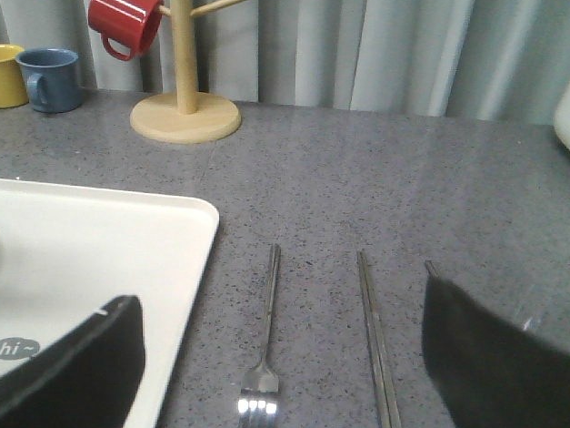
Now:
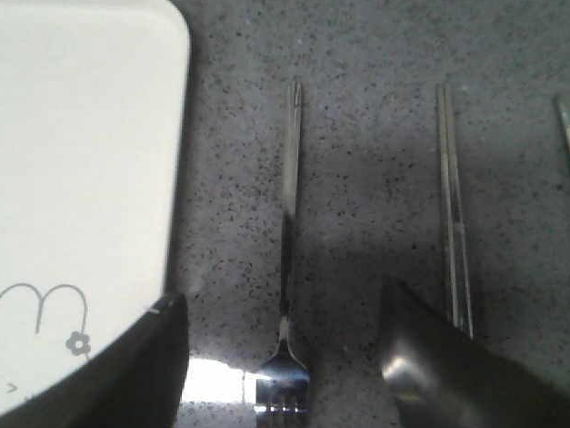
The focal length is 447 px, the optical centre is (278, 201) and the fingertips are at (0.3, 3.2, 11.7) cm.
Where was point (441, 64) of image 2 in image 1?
[359, 244]
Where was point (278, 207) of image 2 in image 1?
[262, 301]
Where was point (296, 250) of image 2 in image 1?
[272, 324]
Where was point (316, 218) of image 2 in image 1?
[286, 308]
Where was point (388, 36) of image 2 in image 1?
[329, 231]
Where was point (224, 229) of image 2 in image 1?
[226, 310]
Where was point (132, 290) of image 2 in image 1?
[160, 336]
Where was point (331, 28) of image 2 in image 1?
[297, 226]
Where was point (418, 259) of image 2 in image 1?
[352, 333]
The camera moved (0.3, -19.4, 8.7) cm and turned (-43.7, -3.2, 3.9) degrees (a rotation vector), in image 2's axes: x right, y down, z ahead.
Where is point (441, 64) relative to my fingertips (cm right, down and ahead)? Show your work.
Match in image 1: (359, 244)
Lens distortion: small
With the camera's turn undone = (359, 244) rotated by (43.7, 3.2, -3.9) degrees = (402, -163)
Shift in y = -163 − 64 = -227 px
Pixels from centre = -163 − 201 = -364 px
Depth = (focal length × move down − pixels from centre × move ahead) / shift = (447 × (-19.4) − (-364) × 8.7) / (-227) = (-8671.8 − (-3166.8)) / (-227) = -5505 / (-227) = 24.3 cm
Right of the camera = (x − centre x) × depth / focal length = (441 − 278) × 24.3 / 447 = 8.9 cm
Down from the camera = (y − centre y) × depth / focal length = (64 − 201) × 24.3 / 447 = -7.4 cm
From the fingertips = (right, down, depth) − fingertips = (8.9, -7.4, 24.3) − (0.3, 3.2, 11.7) = (8.6, -10.6, 12.6) cm
If I closed now, would that point be between the fingertips? no
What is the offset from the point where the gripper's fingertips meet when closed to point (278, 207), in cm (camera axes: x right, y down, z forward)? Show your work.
Match in image 1: (262, 301)
Lens distortion: small
With the camera's turn undone = (262, 301) rotated by (43.7, 3.2, -3.9) degrees = (282, -68)
Shift in y = -68 − 207 = -275 px
Pixels from centre = -68 − 201 = -269 px
Depth = (focal length × move down − pixels from centre × move ahead) / shift = (447 × (-19.4) − (-269) × 8.7) / (-275) = (-8671.8 − (-2340.3)) / (-275) = -6331.5 / (-275) = 23.0 cm
Right of the camera = (x − centre x) × depth / focal length = (278 − 278) × 23.0 / 447 = 0.0 cm
Down from the camera = (y − centre y) × depth / focal length = (207 − 201) × 23.0 / 447 = 0.3 cm
From the fingertips = (right, down, depth) − fingertips = (0.0, 0.3, 23.0) − (0.3, 3.2, 11.7) = (-0.3, -2.9, 11.3) cm
If I closed now, would that point be between the fingertips? no
